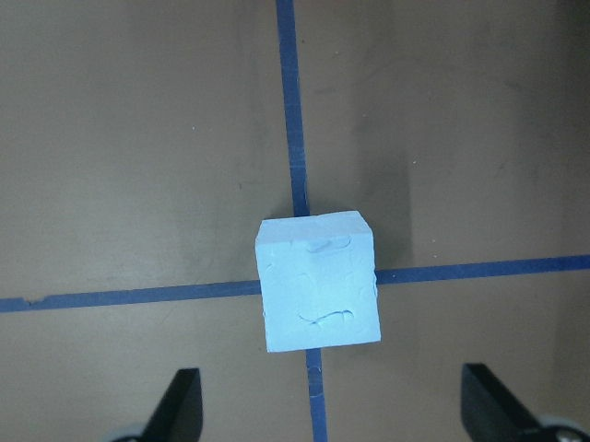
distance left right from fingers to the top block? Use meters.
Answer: The side offset from the fingertips to the top block works out to 0.003 m to the left.
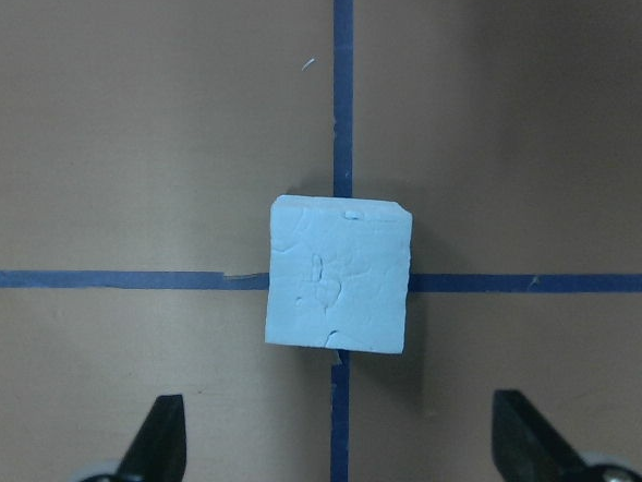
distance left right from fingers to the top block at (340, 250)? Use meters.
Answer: The side offset from the fingertips to the top block at (340, 250) works out to 0.005 m to the right.
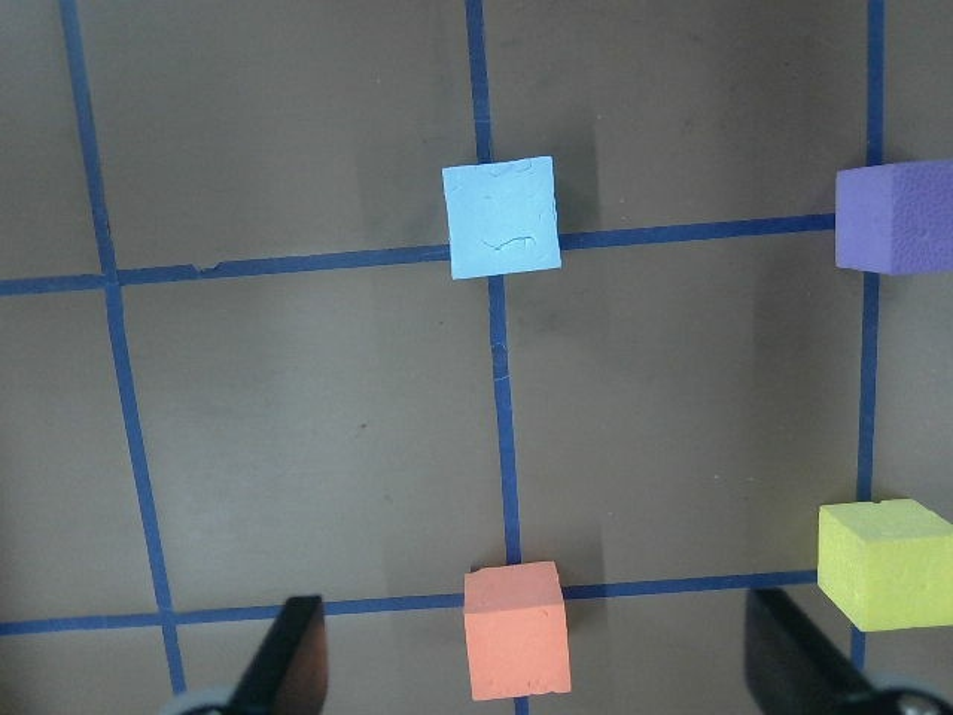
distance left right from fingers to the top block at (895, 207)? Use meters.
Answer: The side offset from the fingertips to the top block at (895, 207) works out to 0.208 m to the right.
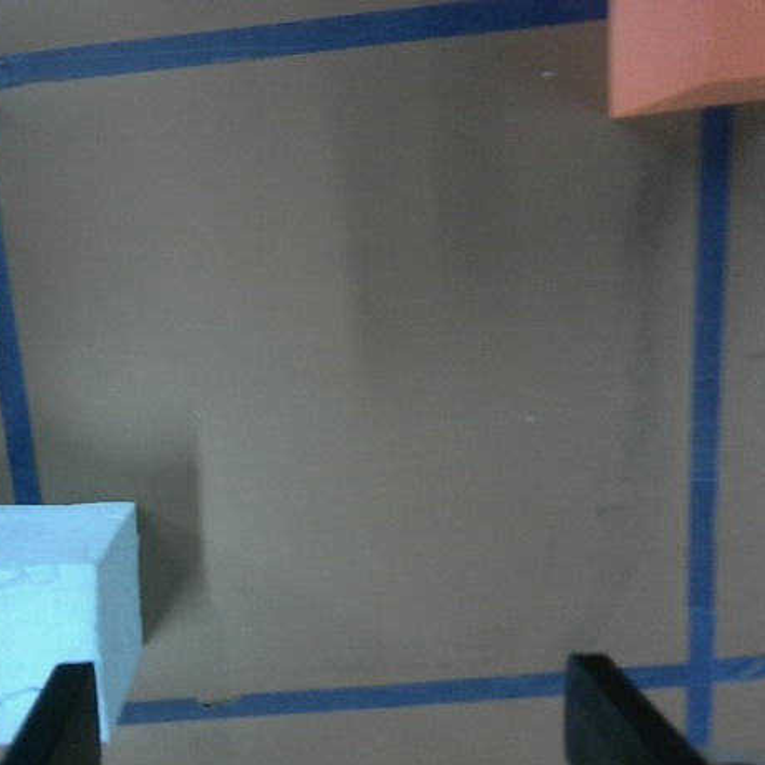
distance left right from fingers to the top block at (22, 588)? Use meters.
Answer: The side offset from the fingertips to the top block at (22, 588) works out to 0.084 m to the left.
